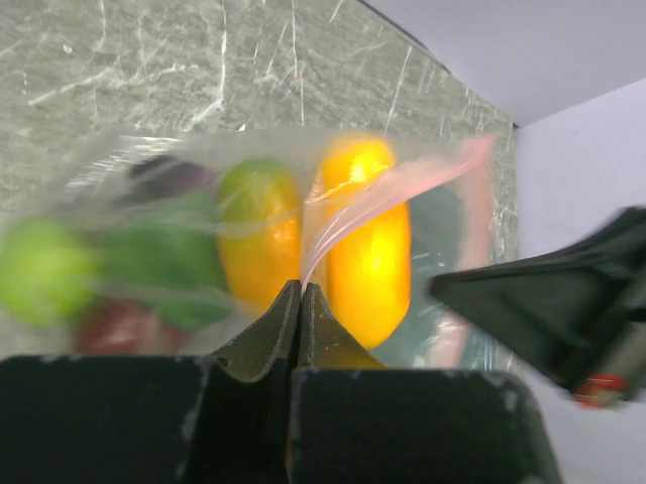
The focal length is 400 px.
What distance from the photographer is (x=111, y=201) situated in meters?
0.359

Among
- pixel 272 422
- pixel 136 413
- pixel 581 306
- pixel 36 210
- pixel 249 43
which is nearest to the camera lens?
pixel 136 413

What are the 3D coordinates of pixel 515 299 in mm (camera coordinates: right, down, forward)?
(102, 29, 206)

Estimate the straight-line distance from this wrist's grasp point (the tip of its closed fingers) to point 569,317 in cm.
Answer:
14.2

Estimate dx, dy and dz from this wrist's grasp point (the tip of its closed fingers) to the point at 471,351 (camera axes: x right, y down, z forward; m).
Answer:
(0.245, 0.152, 0.476)

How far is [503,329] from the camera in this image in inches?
8.22

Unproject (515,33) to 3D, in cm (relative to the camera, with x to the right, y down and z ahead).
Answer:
(32.2, -35.1, 65.0)

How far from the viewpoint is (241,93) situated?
462mm

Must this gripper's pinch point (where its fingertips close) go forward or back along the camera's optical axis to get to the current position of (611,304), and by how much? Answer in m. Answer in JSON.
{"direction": "forward", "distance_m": 0.041}

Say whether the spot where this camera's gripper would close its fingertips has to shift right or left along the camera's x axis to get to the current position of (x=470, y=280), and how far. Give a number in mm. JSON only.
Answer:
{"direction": "right", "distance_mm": 87}

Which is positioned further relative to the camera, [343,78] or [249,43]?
[343,78]

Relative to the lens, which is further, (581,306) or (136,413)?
(581,306)

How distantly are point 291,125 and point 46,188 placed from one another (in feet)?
0.904

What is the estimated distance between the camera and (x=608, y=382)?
0.584 ft

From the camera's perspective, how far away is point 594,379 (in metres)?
0.180

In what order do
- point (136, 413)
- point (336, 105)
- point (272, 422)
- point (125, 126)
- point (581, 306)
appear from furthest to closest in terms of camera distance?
point (336, 105)
point (125, 126)
point (581, 306)
point (272, 422)
point (136, 413)

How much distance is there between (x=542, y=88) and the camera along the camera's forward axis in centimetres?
75.9

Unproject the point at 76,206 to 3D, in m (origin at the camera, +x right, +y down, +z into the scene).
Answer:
(-0.215, -0.034, 0.344)

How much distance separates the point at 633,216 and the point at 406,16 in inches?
22.63

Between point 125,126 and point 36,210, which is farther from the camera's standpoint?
point 125,126

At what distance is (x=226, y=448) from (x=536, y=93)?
0.911 meters

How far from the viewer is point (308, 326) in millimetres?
101

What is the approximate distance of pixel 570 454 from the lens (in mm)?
684

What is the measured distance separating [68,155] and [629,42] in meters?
0.821

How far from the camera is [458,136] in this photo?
71.7 centimetres

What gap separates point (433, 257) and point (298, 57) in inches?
13.79

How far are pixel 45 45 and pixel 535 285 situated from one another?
435 mm
